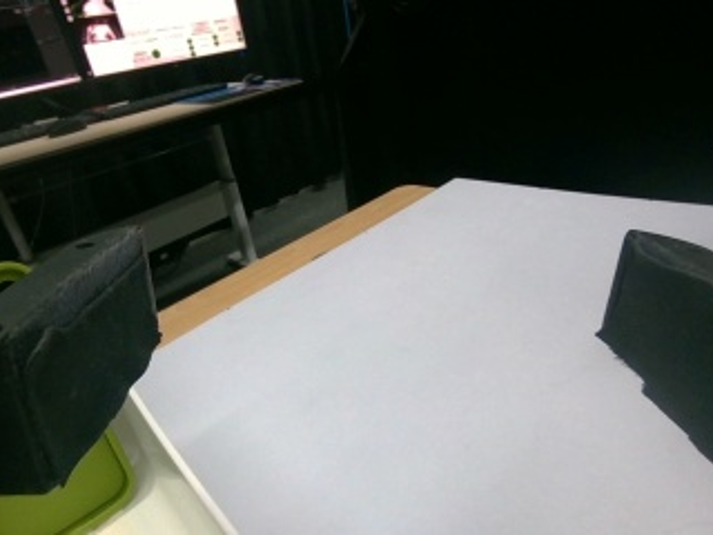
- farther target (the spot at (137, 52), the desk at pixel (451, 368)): The spot at (137, 52).
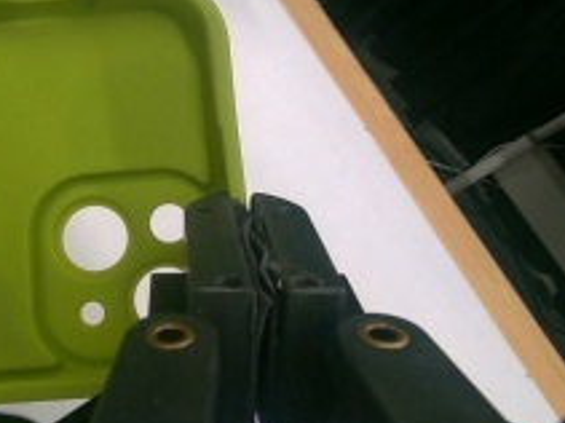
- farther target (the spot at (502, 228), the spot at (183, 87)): The spot at (502, 228).
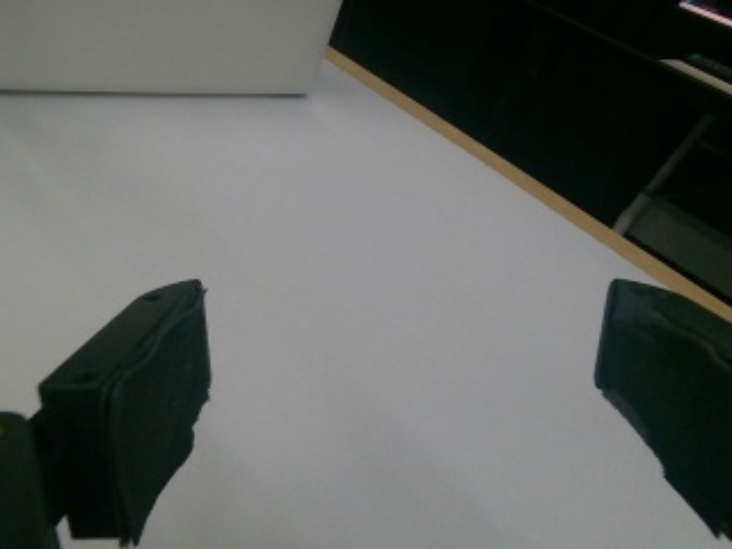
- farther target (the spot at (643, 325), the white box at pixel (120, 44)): The white box at pixel (120, 44).
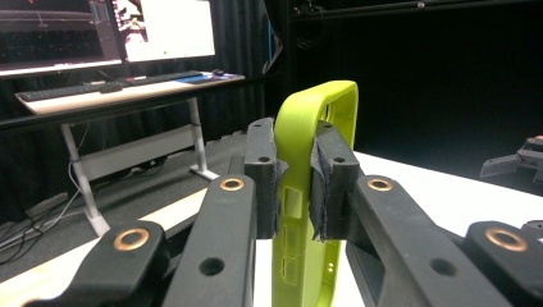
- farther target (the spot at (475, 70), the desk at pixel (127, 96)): The desk at pixel (127, 96).
